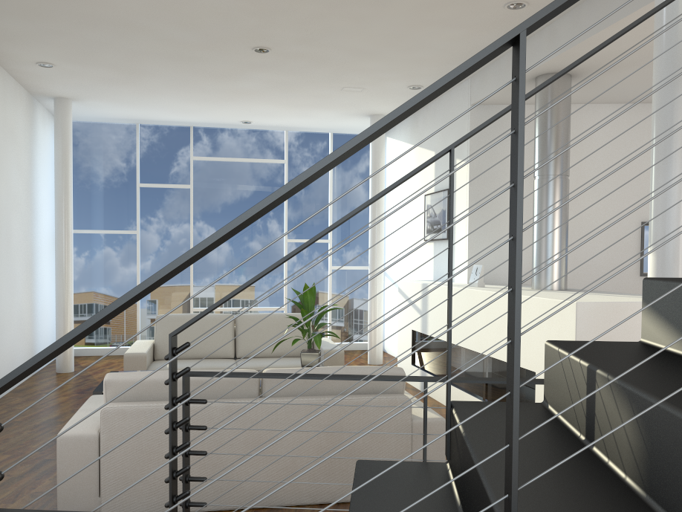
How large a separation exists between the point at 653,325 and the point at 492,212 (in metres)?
3.46

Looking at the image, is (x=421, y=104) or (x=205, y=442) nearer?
(x=421, y=104)

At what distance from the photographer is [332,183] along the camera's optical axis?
24.0 feet

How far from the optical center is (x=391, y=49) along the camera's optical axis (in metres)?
4.37

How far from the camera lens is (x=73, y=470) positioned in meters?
2.55

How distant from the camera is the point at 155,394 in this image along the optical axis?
2676 millimetres

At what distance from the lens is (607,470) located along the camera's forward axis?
1170 mm

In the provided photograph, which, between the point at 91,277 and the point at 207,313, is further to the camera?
the point at 91,277

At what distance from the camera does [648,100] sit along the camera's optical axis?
487 cm

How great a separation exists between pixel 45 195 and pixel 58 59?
190cm

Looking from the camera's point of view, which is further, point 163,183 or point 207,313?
point 163,183

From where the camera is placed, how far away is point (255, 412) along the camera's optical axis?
2.68 meters

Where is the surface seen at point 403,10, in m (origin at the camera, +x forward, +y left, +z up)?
(3.68, -0.35, 1.35)

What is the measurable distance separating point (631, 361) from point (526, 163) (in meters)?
3.84

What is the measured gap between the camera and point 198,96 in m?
5.67

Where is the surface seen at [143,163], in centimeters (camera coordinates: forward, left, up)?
(691, 207, 97)

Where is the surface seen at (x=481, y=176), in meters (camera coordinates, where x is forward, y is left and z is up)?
(5.04, -1.07, 0.60)

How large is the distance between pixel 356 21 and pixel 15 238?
317cm

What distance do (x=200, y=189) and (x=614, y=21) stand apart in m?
4.73

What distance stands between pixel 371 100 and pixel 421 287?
69.5 inches

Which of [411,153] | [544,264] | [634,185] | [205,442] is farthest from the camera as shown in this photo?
[411,153]

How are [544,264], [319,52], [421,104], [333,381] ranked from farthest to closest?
[319,52] → [544,264] → [333,381] → [421,104]

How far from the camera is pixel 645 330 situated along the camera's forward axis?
1.68 metres
